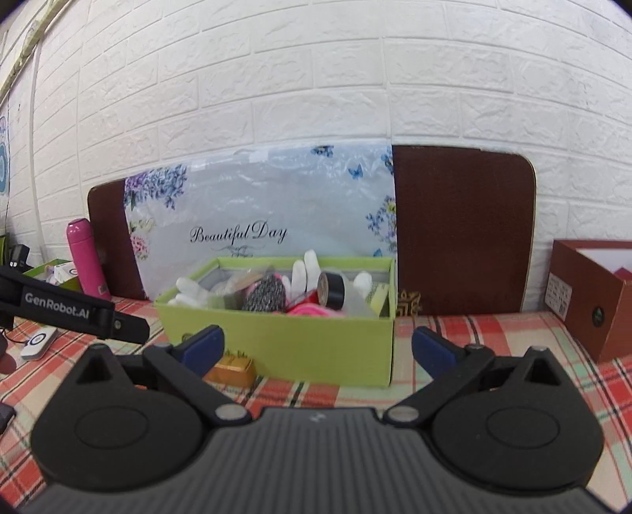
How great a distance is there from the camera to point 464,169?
1.121 ft

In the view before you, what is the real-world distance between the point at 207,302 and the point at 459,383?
30.2 centimetres

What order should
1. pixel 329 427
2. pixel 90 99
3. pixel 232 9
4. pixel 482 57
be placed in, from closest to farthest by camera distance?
pixel 329 427 < pixel 482 57 < pixel 232 9 < pixel 90 99

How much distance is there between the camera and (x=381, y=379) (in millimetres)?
275

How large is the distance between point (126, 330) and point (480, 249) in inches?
16.20

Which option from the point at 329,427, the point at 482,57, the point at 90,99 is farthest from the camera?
the point at 90,99

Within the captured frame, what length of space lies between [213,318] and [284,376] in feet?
0.328

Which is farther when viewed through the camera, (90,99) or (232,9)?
(90,99)

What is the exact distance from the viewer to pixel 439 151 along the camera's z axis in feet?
1.128

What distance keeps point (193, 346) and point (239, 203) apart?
348 mm

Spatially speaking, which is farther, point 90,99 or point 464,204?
point 90,99

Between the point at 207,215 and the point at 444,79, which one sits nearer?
the point at 444,79

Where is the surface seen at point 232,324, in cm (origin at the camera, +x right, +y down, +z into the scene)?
(-8.7, 7.1, 29.1)

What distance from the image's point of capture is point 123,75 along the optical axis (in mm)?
420

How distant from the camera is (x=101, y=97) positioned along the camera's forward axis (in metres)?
0.446

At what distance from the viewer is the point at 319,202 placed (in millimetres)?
396

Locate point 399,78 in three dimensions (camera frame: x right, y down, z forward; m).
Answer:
(0.116, -0.245, 0.342)

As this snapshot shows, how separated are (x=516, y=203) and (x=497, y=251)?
0.075m

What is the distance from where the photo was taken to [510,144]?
33.2 centimetres

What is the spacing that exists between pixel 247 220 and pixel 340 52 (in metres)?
0.286

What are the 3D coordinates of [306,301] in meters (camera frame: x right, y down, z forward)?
(-0.011, 0.051, 0.325)

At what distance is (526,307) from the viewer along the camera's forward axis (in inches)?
15.52

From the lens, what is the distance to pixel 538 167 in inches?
12.94
